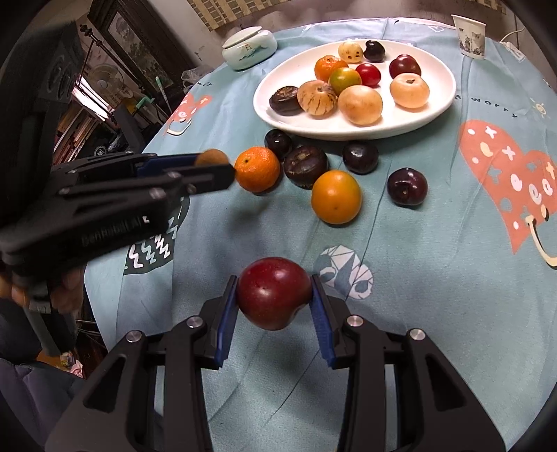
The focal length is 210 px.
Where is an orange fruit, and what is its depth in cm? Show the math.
Location: (335, 193)
Opposite edges: (333, 224), (339, 170)
Span in the image = √((339 − 333)² + (224 − 170)²) = 54 px
Physical span ≈ 3.9 cm
Depth = focal length × physical span ÷ span in the image = 210 × 3.9 ÷ 54 = 15.2 cm
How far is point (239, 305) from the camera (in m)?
0.107
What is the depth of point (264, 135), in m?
0.246
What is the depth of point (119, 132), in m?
2.548
